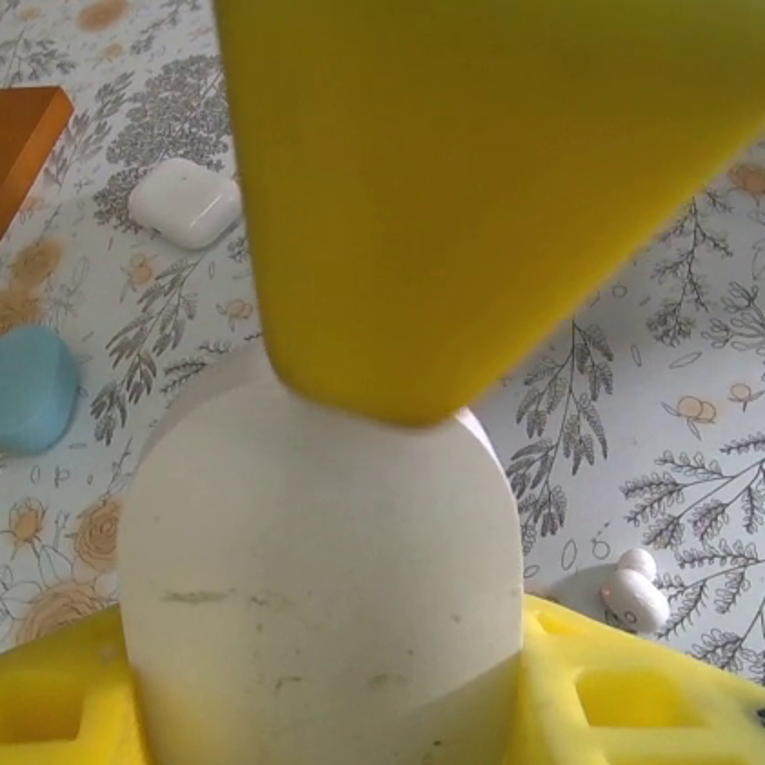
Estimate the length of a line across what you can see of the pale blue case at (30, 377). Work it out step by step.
Actual span ≈ 5.9 cm
Endpoints: (4, 451), (48, 328)
Span in pixels = √((48 - 4)² + (451 - 328)²) = 131 px
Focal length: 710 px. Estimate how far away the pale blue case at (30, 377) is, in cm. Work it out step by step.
Depth = focal length · actual span / span in pixels = 710 · 5.9 / 131 = 32.0 cm
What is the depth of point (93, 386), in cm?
33.4
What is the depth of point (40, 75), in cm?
49.0
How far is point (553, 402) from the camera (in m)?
0.28
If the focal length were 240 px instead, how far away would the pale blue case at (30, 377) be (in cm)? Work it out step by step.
Depth = focal length · actual span / span in pixels = 240 · 5.9 / 131 = 10.8 cm
